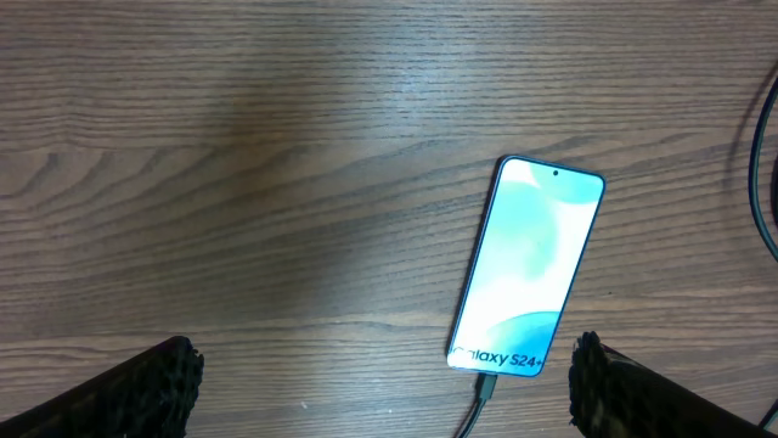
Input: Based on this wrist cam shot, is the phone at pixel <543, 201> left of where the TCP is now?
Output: no
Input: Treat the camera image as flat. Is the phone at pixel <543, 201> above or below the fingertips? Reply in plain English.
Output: In the camera image, the phone at pixel <543, 201> is above the fingertips.
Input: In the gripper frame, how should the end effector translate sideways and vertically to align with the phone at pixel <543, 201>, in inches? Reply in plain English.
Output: The in-plane displacement from the gripper axis to the phone at pixel <543, 201> amounts to 4.0 inches to the right and 1.3 inches down.
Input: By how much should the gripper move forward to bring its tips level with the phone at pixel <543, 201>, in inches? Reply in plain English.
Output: The along-axis distance from the fingertips to the phone at pixel <543, 201> works out to 6.7 inches.
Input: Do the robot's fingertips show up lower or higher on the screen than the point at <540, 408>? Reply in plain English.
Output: The robot's fingertips are higher in the image.
